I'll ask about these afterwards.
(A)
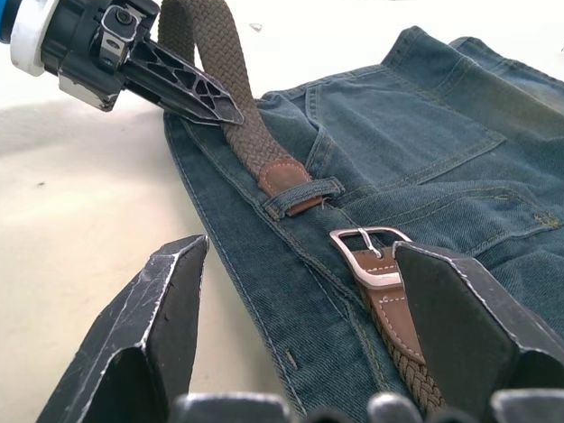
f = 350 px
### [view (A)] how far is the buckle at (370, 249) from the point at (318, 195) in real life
0.044 meters.

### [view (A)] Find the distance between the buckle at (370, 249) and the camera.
0.182 meters.

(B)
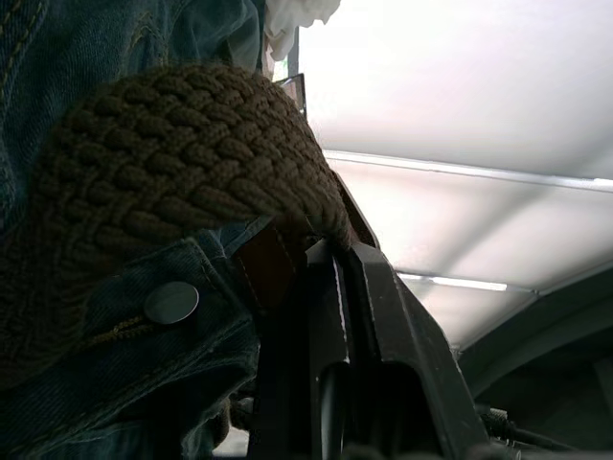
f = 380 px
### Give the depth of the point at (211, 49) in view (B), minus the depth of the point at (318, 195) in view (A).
0.041 meters.

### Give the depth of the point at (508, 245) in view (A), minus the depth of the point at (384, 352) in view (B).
0.149 meters.

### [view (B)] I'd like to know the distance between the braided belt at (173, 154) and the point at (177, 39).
0.170 meters.

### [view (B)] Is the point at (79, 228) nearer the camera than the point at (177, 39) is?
Yes.

